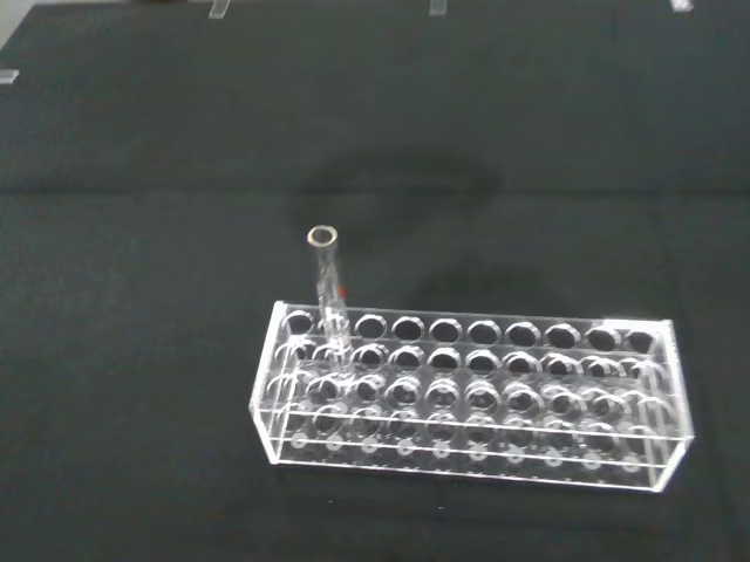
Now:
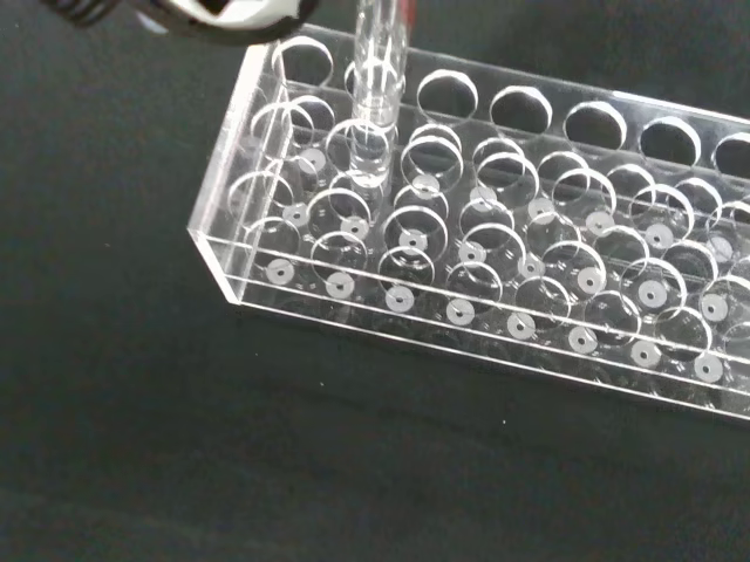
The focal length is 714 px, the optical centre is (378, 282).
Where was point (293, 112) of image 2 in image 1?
[297, 349]
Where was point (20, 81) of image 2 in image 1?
[145, 361]
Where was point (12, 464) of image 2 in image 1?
out of view
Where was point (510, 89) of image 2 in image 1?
[401, 319]
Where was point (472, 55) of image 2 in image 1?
[396, 309]
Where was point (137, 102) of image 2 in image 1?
[211, 362]
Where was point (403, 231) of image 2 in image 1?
[366, 406]
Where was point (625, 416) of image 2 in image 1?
[509, 494]
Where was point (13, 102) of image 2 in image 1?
[142, 372]
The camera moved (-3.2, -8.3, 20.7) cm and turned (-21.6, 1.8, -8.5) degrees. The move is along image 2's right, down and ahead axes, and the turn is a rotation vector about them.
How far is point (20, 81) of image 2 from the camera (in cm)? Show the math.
In image 1: (145, 361)
Lens distortion: small
Without the rotation = (145, 361) rotated by (21.6, -1.8, 8.5) degrees = (121, 47)
Parallax in x = 121 - 20 = 101 px
Pixels from centre = 121 - 378 = -257 px
Depth = (focal length × move right - pixels from centre × move ahead) / parallax = (714 × (-3.2) - (-257) × 20.7) / 101 = (-2284.8 - (-5319.9)) / 101 = 3035.1 / 101 = 30.1 cm
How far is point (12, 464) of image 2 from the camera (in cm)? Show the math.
In image 1: out of view, so can't triangulate
Estimated depth ≈ 25.5 cm
